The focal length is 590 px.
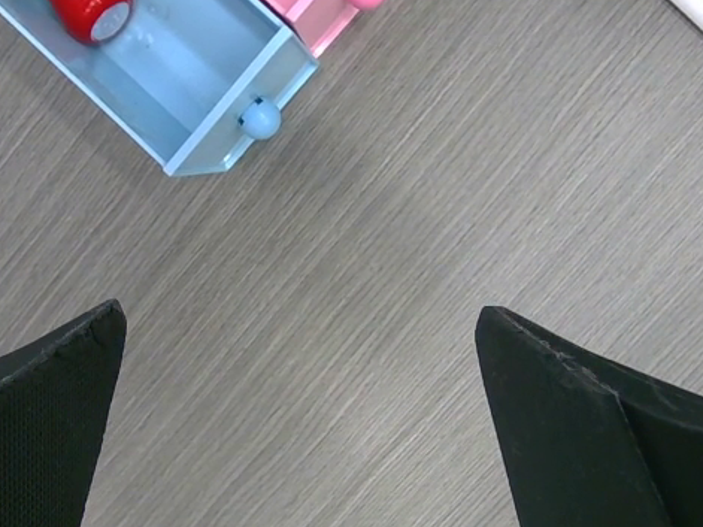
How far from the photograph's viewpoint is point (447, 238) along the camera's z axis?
0.990ft

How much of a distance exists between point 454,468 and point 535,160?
0.541 ft

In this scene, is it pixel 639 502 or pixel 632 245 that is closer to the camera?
pixel 639 502

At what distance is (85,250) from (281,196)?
0.111 metres

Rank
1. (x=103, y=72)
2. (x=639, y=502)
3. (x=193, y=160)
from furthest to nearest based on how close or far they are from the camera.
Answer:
(x=103, y=72), (x=193, y=160), (x=639, y=502)

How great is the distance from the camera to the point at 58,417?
0.355 feet

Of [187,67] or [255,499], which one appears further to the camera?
[255,499]

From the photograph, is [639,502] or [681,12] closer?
[639,502]

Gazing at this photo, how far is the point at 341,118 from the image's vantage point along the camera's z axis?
11.68 inches

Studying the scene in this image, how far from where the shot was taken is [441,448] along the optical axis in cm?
31.5

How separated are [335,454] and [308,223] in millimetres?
125

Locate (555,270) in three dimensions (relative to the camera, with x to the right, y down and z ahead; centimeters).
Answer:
(10.3, 0.4, 30.2)

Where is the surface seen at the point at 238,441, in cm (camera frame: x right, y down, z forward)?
(-6.2, 9.6, 31.8)

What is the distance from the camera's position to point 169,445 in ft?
1.050

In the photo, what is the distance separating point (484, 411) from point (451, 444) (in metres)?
0.025

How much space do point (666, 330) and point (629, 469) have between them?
0.249 m

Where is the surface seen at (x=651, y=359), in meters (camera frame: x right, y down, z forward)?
(0.152, 0.048, 0.305)

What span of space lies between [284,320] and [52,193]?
143mm

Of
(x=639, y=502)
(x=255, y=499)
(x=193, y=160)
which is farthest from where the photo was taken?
(x=255, y=499)

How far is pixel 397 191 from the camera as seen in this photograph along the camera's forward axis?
300mm

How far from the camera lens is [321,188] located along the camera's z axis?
0.301 meters

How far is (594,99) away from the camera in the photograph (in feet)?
0.956

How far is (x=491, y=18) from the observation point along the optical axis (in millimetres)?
289
